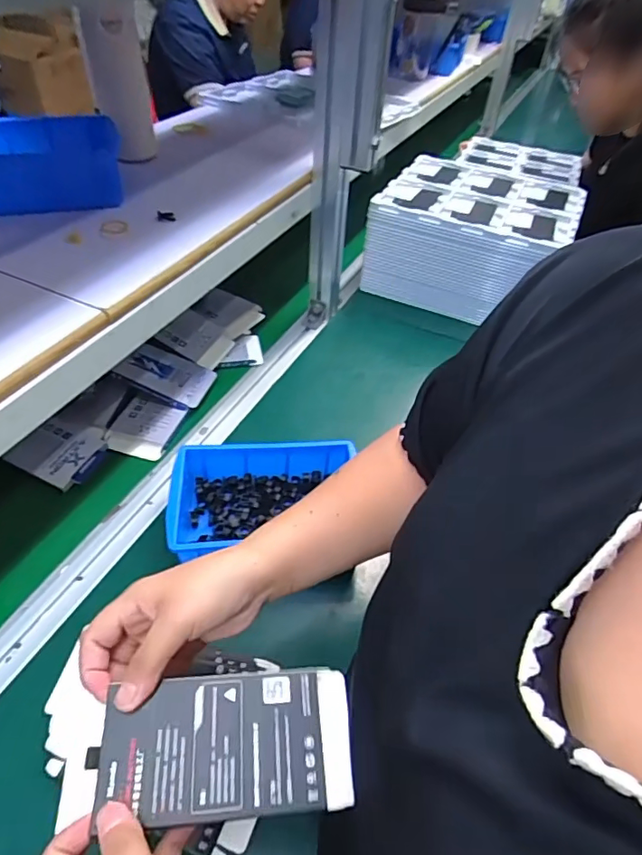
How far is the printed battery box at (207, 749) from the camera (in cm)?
32.1
